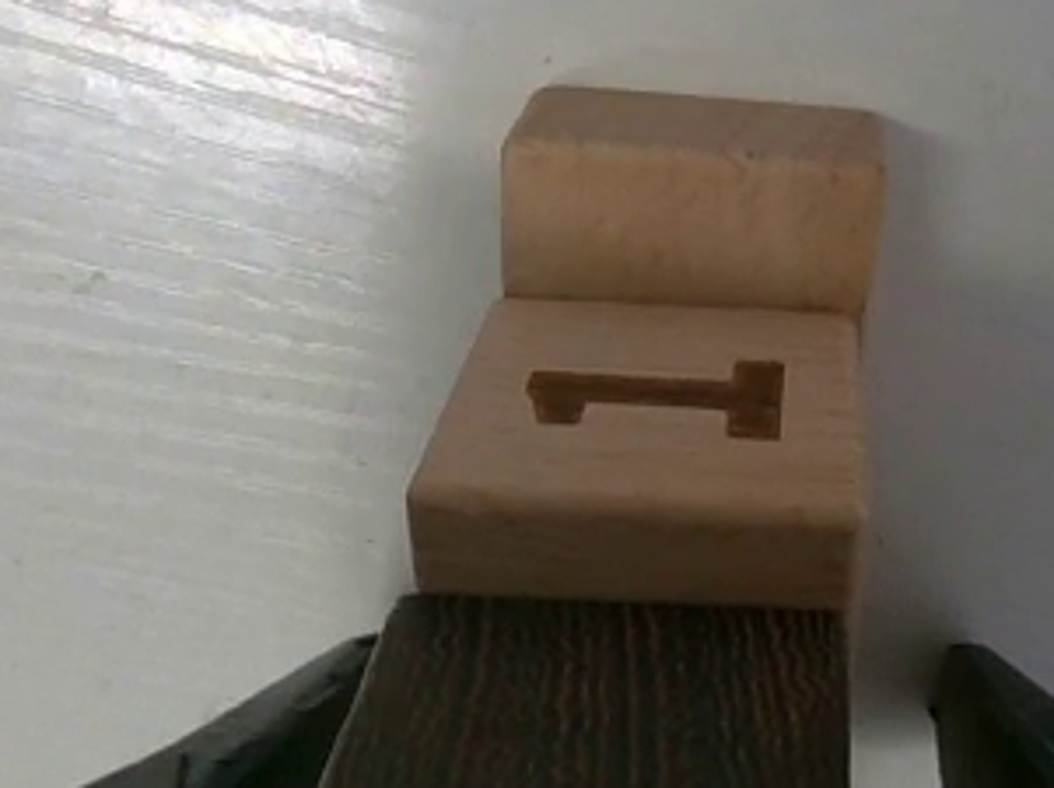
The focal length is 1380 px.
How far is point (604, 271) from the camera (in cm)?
11.1
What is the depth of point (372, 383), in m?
0.135
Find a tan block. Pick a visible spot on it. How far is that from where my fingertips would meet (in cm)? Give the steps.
Where the fingertips would meet: at (665, 674), depth ≈ 14.9 cm
Tan block: at (667, 457), depth ≈ 9.2 cm
Forward = object depth − fingertip depth = 9.2 − 14.9 = -5.7 cm
Right of the fingertips ≈ 0.2 cm
Down from the fingertips ≈ -2.2 cm
Straight-line distance = √(forward² + right² + down²) = √((-5.7)² + 0.2² + (-2.2)²) = 6.1 cm
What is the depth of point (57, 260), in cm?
13.0
